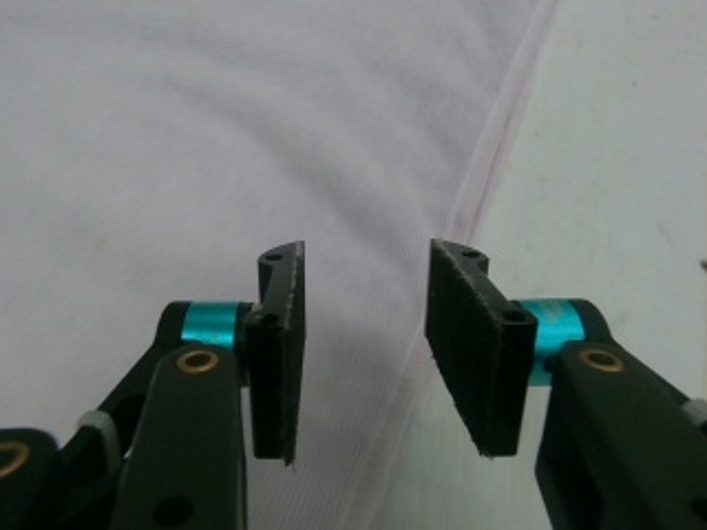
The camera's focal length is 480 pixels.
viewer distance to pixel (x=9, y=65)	210 millimetres
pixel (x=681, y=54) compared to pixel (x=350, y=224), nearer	pixel (x=350, y=224)
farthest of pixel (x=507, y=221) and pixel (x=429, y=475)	pixel (x=507, y=221)
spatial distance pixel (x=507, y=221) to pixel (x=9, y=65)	230 millimetres
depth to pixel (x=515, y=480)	120 millimetres
